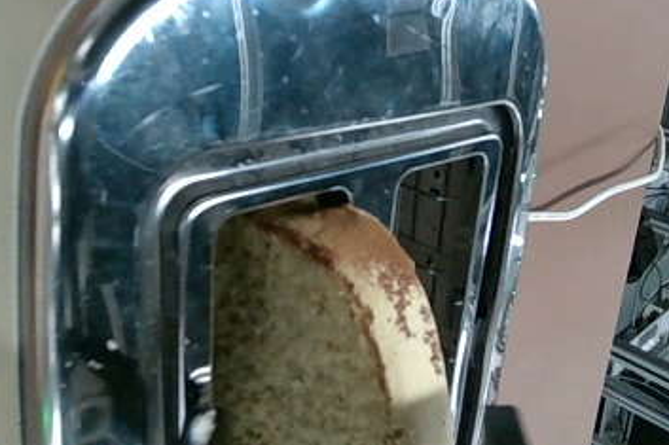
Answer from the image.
> Distance of the bread located at [330, 373] from the lens? Report lengths in inches.
5.9
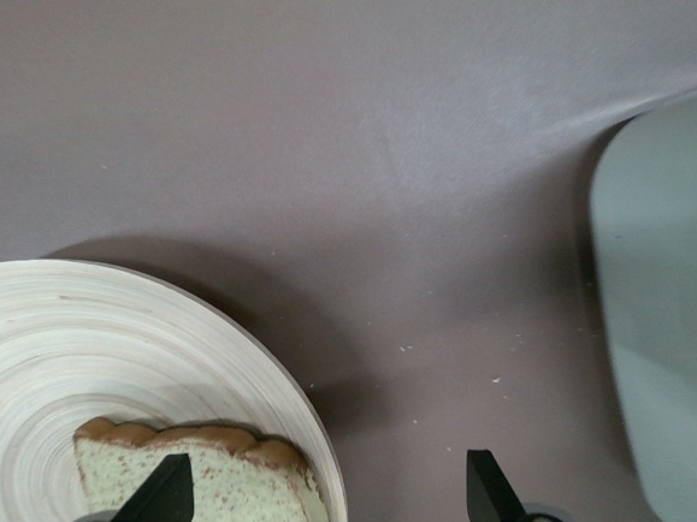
> Distance of the plate located at [81, 342] from the lens? Report lengths in inches.
10.0
